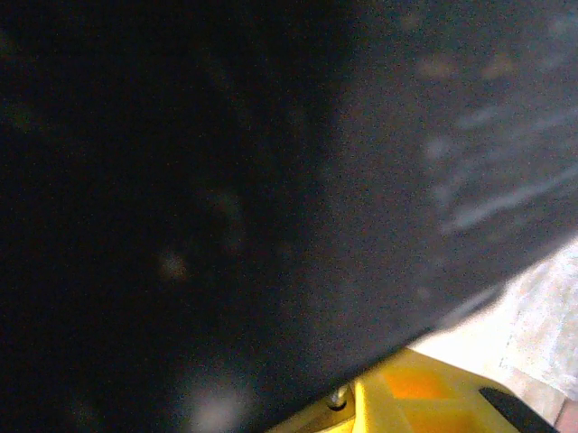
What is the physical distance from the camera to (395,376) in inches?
2.78

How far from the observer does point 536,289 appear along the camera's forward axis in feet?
0.749

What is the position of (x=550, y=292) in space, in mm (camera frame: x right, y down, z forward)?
(184, 50, 241)

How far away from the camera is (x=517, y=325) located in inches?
8.82

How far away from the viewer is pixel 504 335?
21.8 cm

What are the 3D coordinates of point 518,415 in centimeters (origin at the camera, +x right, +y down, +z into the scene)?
(3.7, 3.1, 5.6)

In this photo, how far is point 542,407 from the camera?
0.903 ft

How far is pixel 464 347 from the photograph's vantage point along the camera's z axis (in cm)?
19.5

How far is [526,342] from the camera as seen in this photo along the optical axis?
23.7 cm

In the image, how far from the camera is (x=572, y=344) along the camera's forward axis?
0.928 feet

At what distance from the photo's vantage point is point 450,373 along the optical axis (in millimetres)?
69

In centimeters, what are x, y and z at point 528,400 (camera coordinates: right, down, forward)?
(18.0, 13.3, 25.8)
